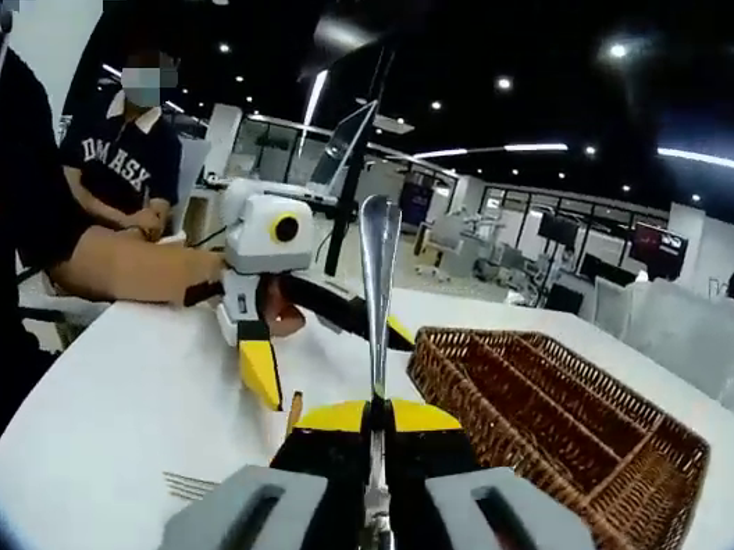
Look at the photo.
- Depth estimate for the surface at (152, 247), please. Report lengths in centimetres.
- Depth: 28.7 centimetres.
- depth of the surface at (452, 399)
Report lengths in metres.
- Its depth is about 0.235 metres.
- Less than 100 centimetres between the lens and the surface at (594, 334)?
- yes
